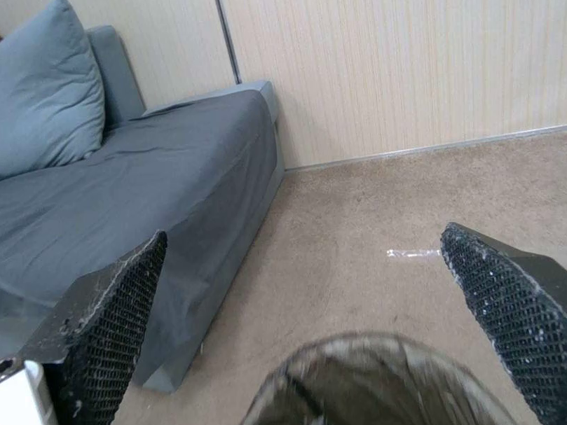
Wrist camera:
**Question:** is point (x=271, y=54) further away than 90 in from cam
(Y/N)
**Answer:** N

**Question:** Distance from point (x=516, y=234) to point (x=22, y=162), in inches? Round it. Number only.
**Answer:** 54

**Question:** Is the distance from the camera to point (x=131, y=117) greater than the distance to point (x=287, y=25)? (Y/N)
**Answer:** Y

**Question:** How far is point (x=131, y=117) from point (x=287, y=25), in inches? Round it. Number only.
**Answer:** 24

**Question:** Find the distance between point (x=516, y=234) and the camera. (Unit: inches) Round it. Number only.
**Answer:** 28

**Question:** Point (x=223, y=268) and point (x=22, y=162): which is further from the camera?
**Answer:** point (x=22, y=162)

